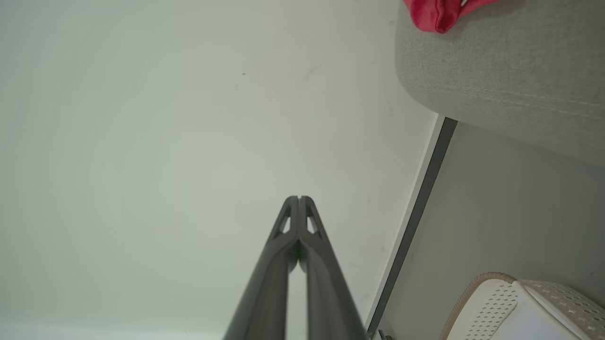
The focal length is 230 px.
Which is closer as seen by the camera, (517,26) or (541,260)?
(517,26)

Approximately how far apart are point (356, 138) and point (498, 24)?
48.1 cm

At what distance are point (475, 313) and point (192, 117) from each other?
758 millimetres

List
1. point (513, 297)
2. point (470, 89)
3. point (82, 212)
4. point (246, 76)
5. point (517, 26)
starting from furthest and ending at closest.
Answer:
point (82, 212) > point (246, 76) > point (513, 297) > point (470, 89) > point (517, 26)

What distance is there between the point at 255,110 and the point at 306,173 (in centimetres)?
22.0

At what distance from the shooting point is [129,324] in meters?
0.924

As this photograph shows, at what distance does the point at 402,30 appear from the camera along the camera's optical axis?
12.13 inches

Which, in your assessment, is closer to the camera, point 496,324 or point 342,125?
point 496,324

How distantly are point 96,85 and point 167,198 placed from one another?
333mm

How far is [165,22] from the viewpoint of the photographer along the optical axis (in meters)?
0.502

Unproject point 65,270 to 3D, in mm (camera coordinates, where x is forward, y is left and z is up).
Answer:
(789, 835, -294)

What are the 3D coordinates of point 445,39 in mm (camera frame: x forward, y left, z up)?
(222, -146, 149)

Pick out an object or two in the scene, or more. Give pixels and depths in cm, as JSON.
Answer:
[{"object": "seat", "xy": [501, 71], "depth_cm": 17.3}]

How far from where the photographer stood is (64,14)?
47.5 centimetres

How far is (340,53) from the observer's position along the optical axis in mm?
549

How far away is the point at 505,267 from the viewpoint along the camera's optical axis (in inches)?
19.13

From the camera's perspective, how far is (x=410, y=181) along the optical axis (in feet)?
2.324

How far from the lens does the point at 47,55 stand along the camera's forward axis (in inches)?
19.97
